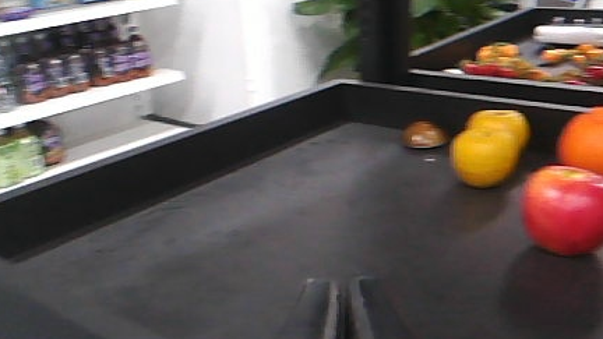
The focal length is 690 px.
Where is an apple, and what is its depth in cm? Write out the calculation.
Location: (571, 204)
Endpoints: (559, 254), (580, 169)
Apparent size = sqrt((580 - 559)**2 + (254 - 169)**2) = 88 px
True size ~ 9.1 cm
Depth = focal length * true size / apparent size = 690 * 9.1 / 88 = 71.4 cm
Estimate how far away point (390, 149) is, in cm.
113.1
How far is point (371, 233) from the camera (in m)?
0.842
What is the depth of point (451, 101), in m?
1.096
